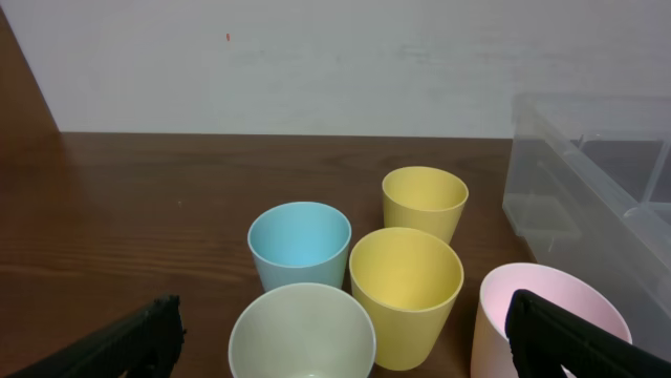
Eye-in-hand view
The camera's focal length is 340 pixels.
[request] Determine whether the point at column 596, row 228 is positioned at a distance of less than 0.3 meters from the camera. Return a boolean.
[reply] true
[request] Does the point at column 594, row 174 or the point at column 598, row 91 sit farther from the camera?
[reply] the point at column 598, row 91
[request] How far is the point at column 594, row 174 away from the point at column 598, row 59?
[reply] ~0.420 meters
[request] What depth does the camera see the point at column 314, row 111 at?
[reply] ~0.585 meters
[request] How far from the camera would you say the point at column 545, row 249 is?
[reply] ~0.302 meters
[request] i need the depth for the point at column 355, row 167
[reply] ~0.512 meters
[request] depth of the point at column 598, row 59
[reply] ~0.521 meters
